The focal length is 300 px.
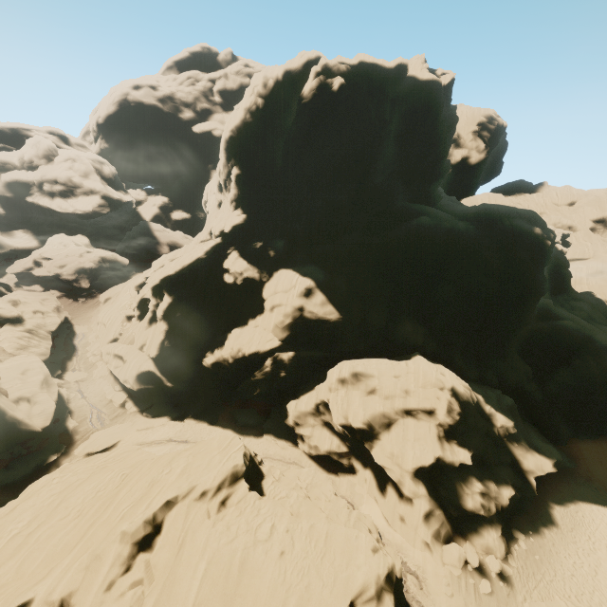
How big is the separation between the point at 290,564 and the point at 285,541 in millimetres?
857

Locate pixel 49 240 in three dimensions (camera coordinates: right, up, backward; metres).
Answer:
(-54.86, 13.64, -65.62)

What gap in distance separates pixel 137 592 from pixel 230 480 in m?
5.06

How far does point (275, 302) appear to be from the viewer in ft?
119

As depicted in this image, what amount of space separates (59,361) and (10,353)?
601 centimetres

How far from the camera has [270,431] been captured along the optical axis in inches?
1400

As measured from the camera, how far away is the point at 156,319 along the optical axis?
41812 millimetres

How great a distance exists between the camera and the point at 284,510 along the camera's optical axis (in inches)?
571

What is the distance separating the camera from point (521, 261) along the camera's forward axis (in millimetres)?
36875

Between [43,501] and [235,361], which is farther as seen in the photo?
[235,361]

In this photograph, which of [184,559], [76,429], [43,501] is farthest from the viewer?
[76,429]

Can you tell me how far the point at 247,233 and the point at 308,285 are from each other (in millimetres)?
11701

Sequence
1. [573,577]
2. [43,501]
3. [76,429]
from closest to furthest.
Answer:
1. [43,501]
2. [573,577]
3. [76,429]

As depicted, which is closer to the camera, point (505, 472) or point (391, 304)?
point (505, 472)

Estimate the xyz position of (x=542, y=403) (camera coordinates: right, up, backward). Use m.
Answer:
(29.52, -12.33, -37.41)

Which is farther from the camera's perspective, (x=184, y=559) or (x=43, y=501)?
(x=43, y=501)

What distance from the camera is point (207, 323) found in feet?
127

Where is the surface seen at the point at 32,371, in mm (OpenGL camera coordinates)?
(-31784, -7960, -35625)

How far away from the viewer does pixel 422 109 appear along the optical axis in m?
42.0

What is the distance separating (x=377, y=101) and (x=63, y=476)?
154ft

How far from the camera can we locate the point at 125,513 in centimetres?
1416

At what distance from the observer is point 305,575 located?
12039mm

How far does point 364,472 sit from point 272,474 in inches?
564
